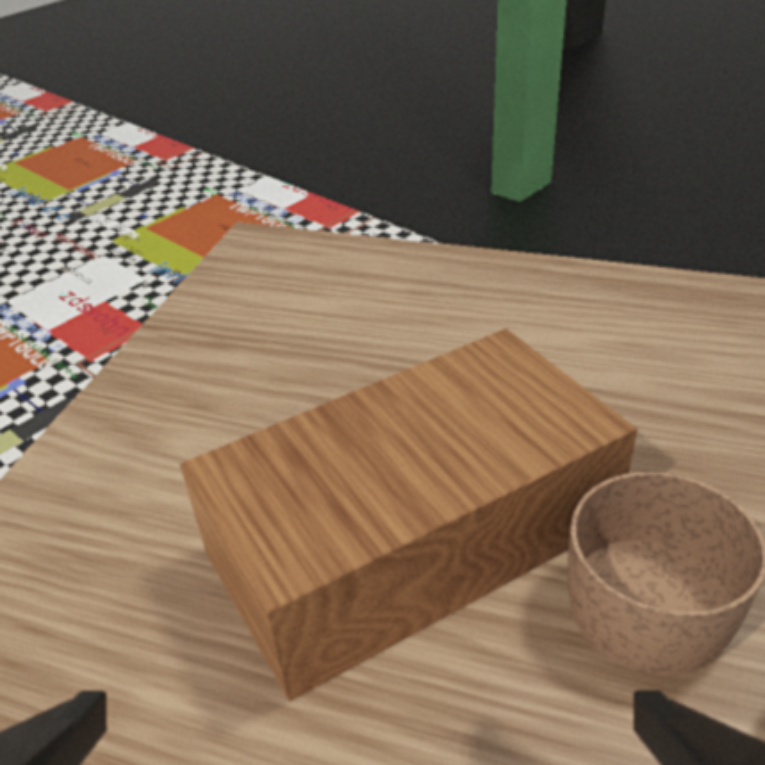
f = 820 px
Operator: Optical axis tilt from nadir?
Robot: Roughly 51°
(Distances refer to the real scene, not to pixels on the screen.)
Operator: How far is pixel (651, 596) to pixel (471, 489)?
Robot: Roughly 95 mm
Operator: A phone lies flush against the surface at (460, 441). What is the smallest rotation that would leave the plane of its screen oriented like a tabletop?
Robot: Roughly 0°
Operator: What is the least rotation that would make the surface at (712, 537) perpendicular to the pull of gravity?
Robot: Roughly 86°
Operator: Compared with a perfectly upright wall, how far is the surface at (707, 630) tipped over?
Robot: Roughly 1°
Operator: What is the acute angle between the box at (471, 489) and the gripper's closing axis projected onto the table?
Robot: Roughly 30°
